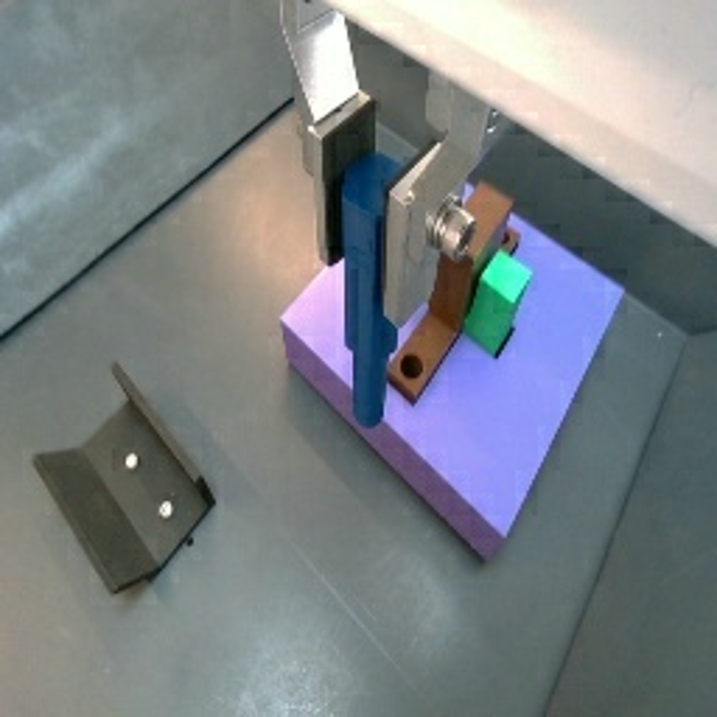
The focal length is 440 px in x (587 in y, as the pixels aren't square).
1. Which object has the greater depth, the point at (494, 231) or the point at (194, 242)? Tell me briefly.
I'd go with the point at (194, 242).
2. Which one is more in the foreground, the point at (393, 581) or the point at (37, 413)? Tell me briefly.
The point at (393, 581) is closest.
3. Please determine how far apart the point at (393, 581) and the point at (85, 502) are. Tell me briefly.
approx 25.5 cm
4. If I'm looking through this camera, how far away is the point at (281, 491)? Tell me briefly.
38.4 cm.
5. Estimate the distance between the camera and the point at (85, 502). Tell me briefly.
About 35.2 cm from the camera.
6. camera to the point at (536, 334) distance pls
Tell me briefly.
That's 38.9 cm.
7. how far is the point at (194, 242) from the point at (37, 413) in real life
Tell me briefly.
They're about 20.7 cm apart.
